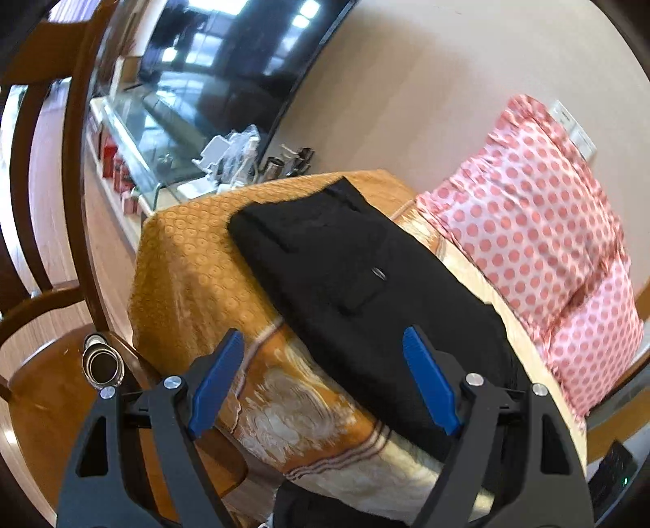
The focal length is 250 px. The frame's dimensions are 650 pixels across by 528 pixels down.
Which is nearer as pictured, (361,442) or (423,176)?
(361,442)

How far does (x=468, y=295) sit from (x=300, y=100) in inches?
29.22

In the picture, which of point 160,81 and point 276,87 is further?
point 160,81

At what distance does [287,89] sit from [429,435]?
2.295ft

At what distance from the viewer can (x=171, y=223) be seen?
0.163 m

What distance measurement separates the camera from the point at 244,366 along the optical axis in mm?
154

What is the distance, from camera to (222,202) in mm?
204

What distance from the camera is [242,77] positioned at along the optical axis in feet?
1.794

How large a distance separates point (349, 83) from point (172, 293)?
28.26 inches

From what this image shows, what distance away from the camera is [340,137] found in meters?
0.676

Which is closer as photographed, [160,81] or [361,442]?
[361,442]

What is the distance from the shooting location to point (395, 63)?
50.6 cm

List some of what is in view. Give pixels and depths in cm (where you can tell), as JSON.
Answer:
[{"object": "dark TV", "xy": [228, 61], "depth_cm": 53.9}, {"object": "wooden chair", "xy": [44, 365]}, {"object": "metal cup", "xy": [101, 365]}]

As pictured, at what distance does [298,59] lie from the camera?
466mm

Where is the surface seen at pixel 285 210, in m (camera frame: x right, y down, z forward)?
(-0.034, -0.047, 0.211)

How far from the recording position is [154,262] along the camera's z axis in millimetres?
179

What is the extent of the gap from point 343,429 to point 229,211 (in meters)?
0.190

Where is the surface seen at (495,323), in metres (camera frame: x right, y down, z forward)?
(0.250, 0.084, 0.298)
